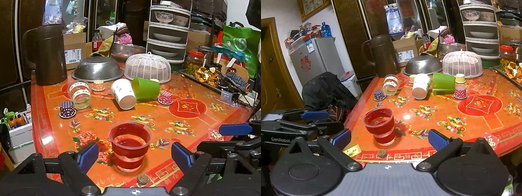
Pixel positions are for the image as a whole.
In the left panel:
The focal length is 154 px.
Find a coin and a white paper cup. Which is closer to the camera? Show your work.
Coin: at (143, 178), depth ≈ 25.2 cm
White paper cup: at (123, 93), depth ≈ 42.5 cm
Depths: 25.2 < 42.5
Closer to the camera: coin
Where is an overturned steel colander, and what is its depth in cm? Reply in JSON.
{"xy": [98, 68], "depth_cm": 62.5}
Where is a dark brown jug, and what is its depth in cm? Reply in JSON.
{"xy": [48, 54], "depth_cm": 51.8}
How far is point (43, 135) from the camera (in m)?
0.324
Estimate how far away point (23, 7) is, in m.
0.693
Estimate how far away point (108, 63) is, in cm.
65.2
